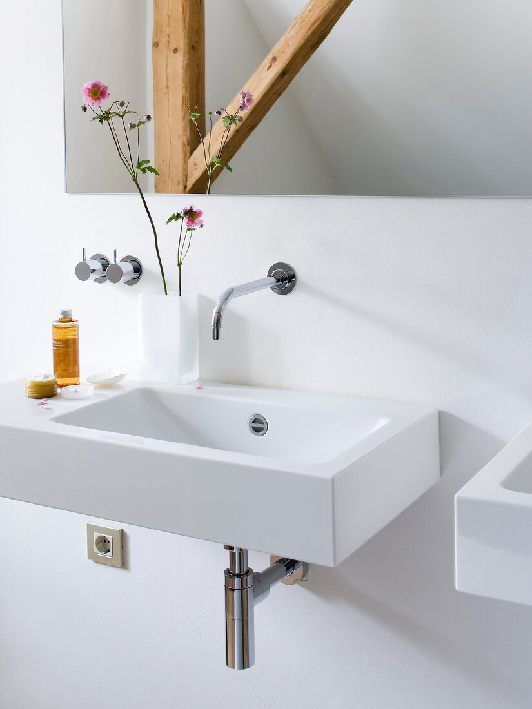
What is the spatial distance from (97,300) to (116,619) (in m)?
0.71

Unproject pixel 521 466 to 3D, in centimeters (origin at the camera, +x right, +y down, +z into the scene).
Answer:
(32, 14, 92)

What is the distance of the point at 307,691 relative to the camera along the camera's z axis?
1444 mm

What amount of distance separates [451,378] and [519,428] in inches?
5.3

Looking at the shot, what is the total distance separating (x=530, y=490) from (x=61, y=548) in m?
1.15

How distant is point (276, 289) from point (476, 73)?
0.50m

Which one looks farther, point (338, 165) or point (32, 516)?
point (32, 516)

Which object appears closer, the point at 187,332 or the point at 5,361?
the point at 187,332

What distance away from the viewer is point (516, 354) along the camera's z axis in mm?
1183

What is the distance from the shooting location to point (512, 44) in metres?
1.13

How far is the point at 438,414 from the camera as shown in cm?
125

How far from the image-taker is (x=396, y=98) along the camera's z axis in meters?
1.23

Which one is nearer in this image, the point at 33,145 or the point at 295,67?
the point at 295,67

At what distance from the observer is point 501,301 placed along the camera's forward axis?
1.19m

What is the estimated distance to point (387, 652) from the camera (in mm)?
1350

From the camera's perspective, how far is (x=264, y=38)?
1330 mm

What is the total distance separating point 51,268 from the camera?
64.6 inches

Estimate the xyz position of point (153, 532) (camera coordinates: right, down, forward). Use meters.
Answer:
(-0.24, 0.38, 1.58)

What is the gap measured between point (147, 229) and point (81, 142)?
0.80 feet

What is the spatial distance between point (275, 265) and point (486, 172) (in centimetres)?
41

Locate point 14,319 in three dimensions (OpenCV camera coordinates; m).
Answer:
(-0.58, -0.08, 1.72)
